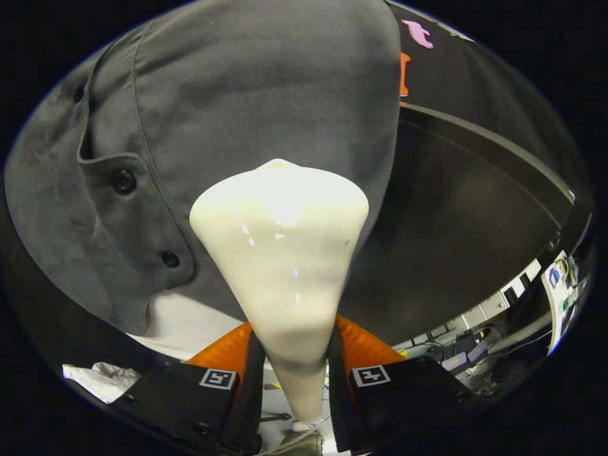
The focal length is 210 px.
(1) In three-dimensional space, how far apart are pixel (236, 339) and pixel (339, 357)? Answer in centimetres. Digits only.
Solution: 5.9
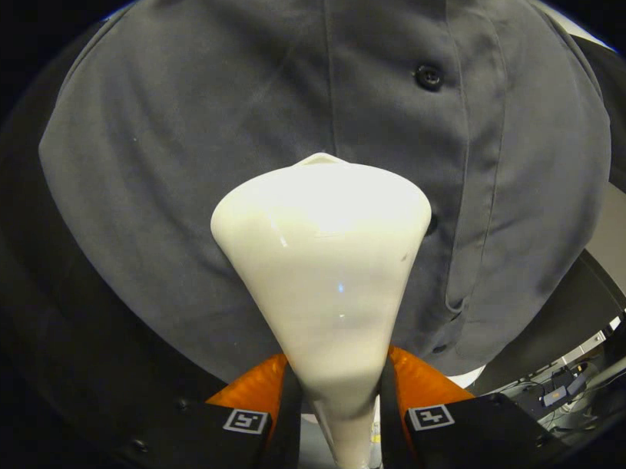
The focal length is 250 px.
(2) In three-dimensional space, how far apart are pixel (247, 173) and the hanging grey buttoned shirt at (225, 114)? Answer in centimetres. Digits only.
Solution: 3.7
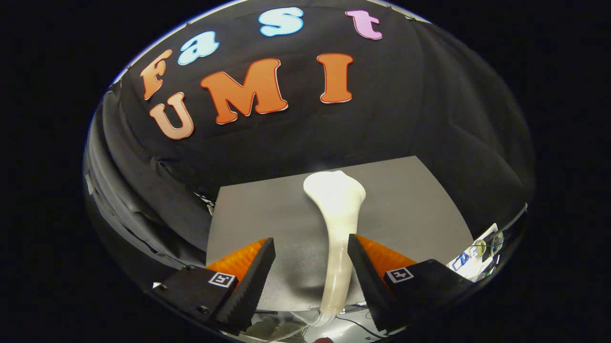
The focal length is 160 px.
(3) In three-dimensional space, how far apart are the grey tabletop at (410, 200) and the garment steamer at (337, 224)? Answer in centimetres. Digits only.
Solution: 18.0
